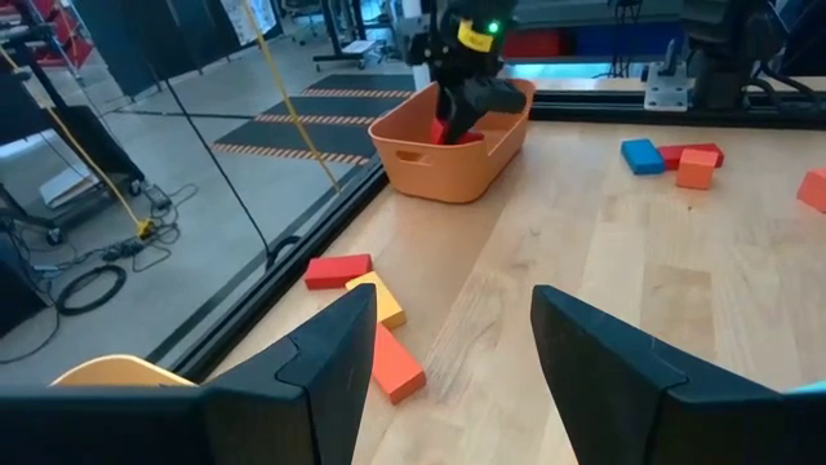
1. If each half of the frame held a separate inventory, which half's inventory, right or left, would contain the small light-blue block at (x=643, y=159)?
right
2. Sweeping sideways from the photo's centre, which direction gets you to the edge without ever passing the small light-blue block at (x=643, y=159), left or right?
left
